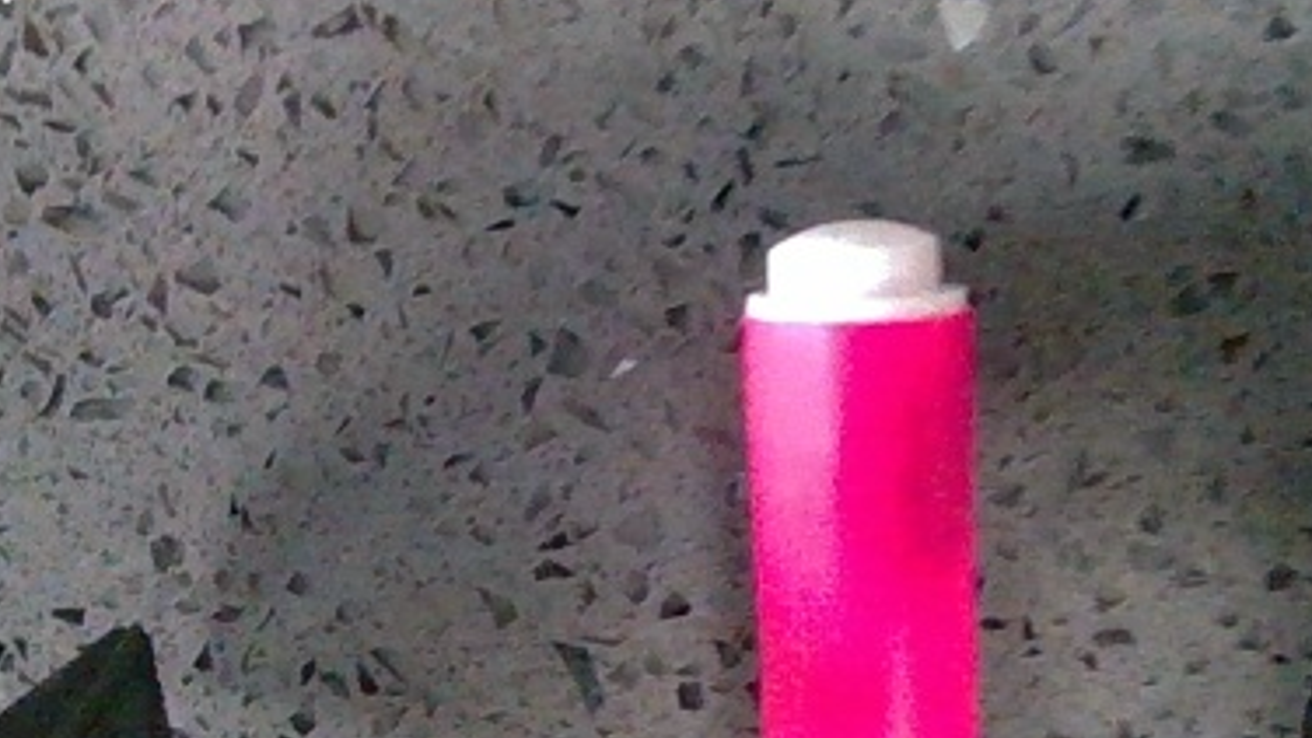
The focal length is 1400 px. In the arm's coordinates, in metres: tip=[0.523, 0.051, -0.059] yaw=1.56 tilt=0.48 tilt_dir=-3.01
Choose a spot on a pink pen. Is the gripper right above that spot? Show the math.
Pink pen: at (865, 694)
Spot straight below the gripper: (705, 660)
Error right in the image ≈ 0.011 m
Error up in the image ≈ 0.001 m
Image right, in the arm's axes = (cos(yaw), sin(yaw)) = (cos(1.56), sin(1.56)) = (0.011, 1.000)
Image up, in the arm's axes = (-sin(yaw), cos(yaw)) = (-1.000, 0.011)
Move = error right × image right + error up × image up = 0.011 × (0.011, 1.000) + 0.001 × (-1.000, 0.011) = (-0.001, 0.011) m
New position = tip + move = (0.523, 0.051) + (-0.001, 0.011) = (0.522, 0.062) m
Length of the move = √((-0.001)² + 0.011²) = 0.011 m
Lined up (within 0.02 m)? 0.011 < 0.02, so yes
